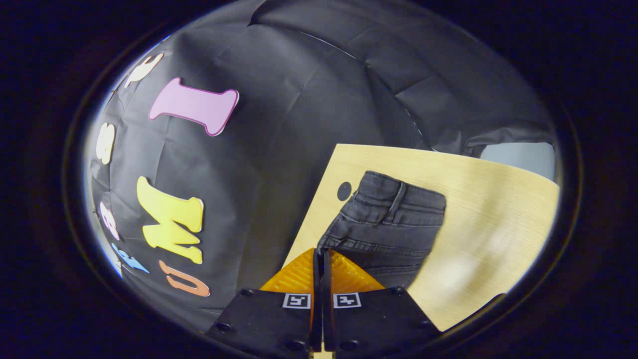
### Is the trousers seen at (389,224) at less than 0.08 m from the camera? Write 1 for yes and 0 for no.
0

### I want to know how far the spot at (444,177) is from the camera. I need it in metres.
0.204

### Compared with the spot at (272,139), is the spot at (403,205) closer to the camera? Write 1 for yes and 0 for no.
1

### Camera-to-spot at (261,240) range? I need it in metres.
0.536

